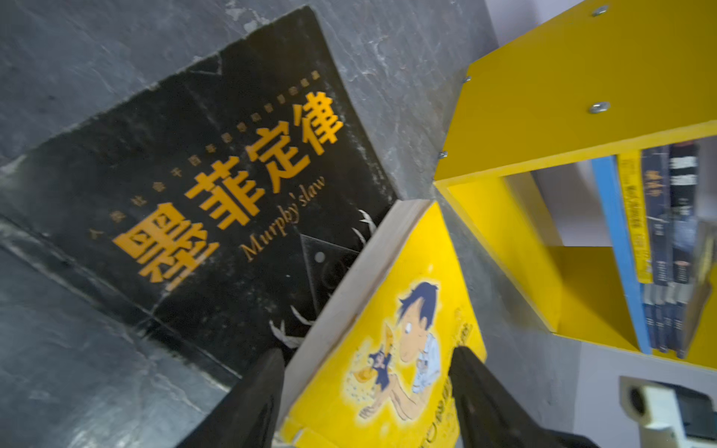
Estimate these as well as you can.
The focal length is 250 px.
- From the hand camera, give the yellow cartoon book located at (367,383)'s vertical offset from the gripper centerline. (Unit: millimeters) No need to be exact. Positive means down.
= 53
- How far is the yellow cartoon book located at (367,383) displaced sideways from the gripper fingers? (Unit: millimeters) No need to be exact. Positive means left.
= -3
- From the camera, how far is the yellow cartoon book located at (367,383)? (Unit: millimeters) No need to be exact.
= 142
